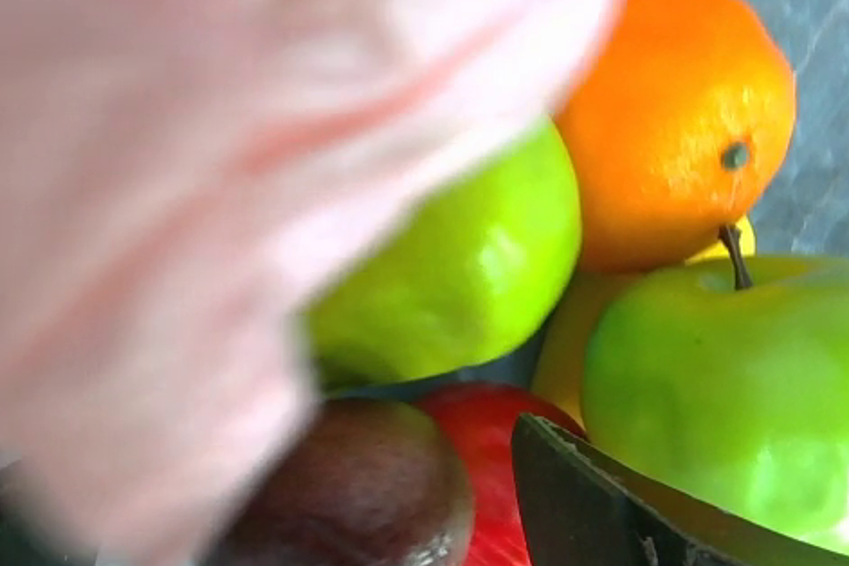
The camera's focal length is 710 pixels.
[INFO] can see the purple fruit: yes
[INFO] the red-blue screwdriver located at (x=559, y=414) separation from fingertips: red-blue screwdriver not visible
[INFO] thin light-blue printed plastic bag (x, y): not in view
